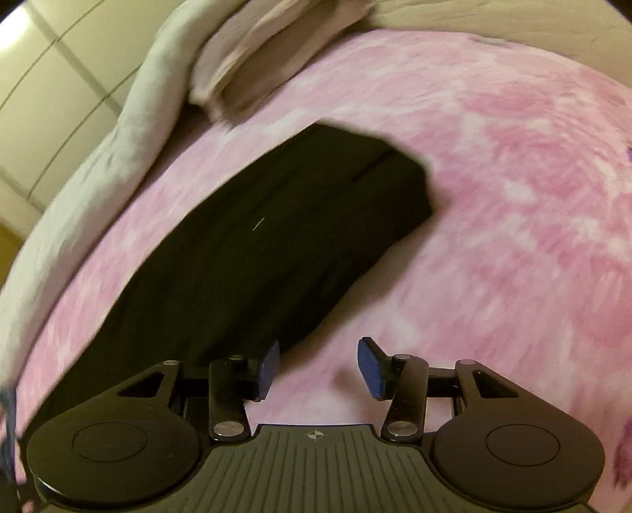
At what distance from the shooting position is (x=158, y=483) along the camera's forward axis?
0.124 feet

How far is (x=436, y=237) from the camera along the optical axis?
0.214 meters

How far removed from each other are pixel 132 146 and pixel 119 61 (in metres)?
1.436

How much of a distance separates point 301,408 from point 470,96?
1.281ft

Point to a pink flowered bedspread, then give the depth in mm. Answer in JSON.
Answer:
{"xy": [513, 197], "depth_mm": 194}

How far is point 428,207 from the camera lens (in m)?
0.225

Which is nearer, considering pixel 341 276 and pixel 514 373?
pixel 514 373

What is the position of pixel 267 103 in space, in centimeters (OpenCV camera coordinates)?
(-7.5, -33.2, 50.3)

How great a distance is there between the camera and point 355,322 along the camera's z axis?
21.2cm

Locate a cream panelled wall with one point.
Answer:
[51,79]

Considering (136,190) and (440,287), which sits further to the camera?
(136,190)

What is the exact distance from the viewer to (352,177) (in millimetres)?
247

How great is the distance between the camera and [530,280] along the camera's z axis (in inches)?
6.31

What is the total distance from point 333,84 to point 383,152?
11.30 inches

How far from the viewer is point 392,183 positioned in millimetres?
224

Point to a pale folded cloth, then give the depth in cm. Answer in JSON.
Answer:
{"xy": [252, 66], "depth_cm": 47.8}

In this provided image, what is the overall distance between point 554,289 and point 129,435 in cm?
23.5

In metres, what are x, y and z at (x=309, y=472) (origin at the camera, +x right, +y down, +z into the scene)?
(0.001, 0.037, 0.044)

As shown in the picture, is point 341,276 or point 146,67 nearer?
point 341,276

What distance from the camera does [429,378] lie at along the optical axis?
0.261 ft

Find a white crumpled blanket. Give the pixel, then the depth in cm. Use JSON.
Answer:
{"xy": [118, 138], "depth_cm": 50.7}

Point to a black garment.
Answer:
(252, 245)
